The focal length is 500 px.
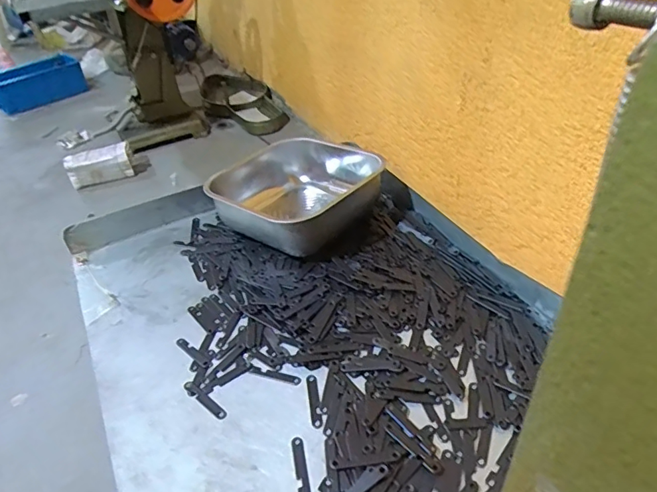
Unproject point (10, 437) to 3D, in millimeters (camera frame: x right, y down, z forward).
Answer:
(-904, 544, 1411)

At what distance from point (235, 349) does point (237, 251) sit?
14.8cm

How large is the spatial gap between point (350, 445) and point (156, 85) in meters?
2.47

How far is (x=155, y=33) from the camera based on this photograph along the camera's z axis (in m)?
2.19

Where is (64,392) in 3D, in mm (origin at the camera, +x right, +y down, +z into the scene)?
(-777, 432, 1459)

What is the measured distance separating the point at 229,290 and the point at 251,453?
0.655 feet

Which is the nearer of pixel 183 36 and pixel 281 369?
pixel 281 369

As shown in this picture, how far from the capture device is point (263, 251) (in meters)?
0.58

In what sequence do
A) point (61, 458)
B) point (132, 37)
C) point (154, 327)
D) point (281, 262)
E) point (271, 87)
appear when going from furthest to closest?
point (271, 87), point (132, 37), point (61, 458), point (281, 262), point (154, 327)

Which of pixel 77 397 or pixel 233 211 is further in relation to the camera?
pixel 77 397

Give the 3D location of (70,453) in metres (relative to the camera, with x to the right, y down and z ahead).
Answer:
(-0.682, 0.550, 1.314)

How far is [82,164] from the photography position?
7.087ft

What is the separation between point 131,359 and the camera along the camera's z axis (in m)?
0.47

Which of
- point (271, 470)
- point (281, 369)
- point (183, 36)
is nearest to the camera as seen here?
point (271, 470)

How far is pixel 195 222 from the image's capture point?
640mm

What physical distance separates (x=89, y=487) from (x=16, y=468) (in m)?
0.31

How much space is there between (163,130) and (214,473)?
2330 mm

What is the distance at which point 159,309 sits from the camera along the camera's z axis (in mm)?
524

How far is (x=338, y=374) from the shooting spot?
43.4 cm

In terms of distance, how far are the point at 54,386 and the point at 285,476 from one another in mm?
1385

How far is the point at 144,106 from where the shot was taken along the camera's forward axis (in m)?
2.45

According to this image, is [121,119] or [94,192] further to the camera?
[121,119]

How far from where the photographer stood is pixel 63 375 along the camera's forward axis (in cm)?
150.8
